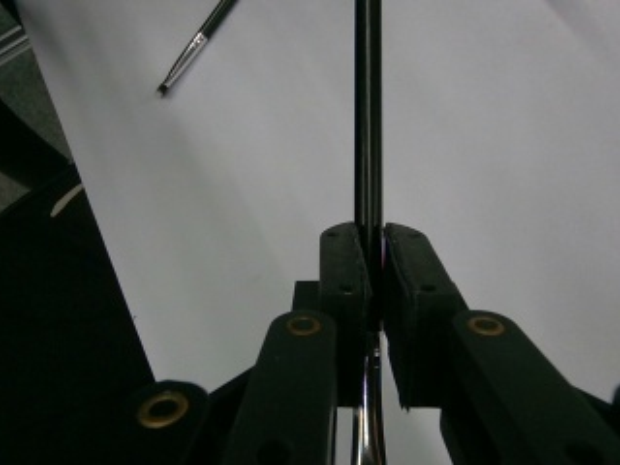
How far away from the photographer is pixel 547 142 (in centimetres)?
21.2

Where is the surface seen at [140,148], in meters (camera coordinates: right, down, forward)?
(-0.103, -0.052, 0.264)

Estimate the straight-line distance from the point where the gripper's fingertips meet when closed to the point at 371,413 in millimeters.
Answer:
41

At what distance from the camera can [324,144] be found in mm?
238

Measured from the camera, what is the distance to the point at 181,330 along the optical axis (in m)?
0.23

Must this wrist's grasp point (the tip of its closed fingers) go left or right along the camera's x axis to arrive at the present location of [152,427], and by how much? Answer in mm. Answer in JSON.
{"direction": "left", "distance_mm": 34}

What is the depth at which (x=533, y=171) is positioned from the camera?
0.21 metres

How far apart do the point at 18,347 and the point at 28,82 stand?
3.768 ft

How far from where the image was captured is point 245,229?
0.777 ft

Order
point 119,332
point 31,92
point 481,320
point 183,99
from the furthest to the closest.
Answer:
point 31,92 → point 119,332 → point 183,99 → point 481,320

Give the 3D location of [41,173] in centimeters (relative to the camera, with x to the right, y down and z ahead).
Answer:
(-32.2, -7.1, 52.3)

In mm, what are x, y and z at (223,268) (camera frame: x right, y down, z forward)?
(-47, 20, 234)

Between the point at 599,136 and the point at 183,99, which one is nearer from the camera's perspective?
the point at 599,136

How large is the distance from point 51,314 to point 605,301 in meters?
0.32

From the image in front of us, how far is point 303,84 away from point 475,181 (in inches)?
4.51

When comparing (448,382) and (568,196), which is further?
(568,196)

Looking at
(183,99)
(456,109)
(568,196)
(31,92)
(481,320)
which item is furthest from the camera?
(31,92)

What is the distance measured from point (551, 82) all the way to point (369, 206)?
19.1 centimetres

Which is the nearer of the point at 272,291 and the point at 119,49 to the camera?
the point at 272,291

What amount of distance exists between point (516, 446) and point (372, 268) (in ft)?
0.16

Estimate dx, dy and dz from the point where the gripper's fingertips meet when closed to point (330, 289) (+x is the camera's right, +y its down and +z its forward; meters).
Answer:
(-0.012, 0.004, -0.037)

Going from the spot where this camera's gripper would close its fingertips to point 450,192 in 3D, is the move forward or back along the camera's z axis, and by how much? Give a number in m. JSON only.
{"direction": "forward", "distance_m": 0.105}

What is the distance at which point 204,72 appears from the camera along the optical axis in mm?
267

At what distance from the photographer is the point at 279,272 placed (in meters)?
0.23

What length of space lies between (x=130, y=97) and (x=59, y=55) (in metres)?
0.07

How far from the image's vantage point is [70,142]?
276mm

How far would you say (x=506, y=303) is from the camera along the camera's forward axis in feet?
0.65
